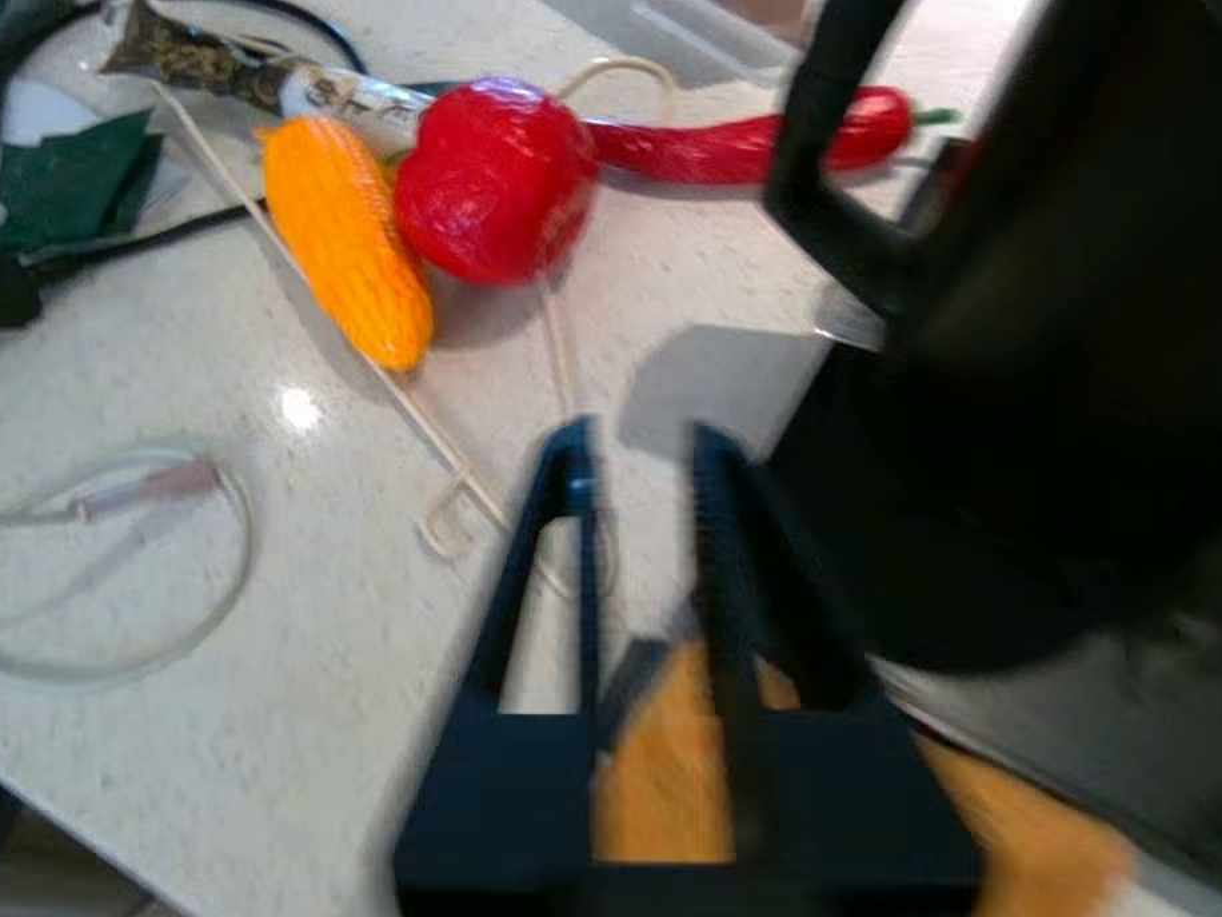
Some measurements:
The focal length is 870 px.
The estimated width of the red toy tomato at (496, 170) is 2.6 inches.
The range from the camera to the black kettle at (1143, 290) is 8.5 inches.
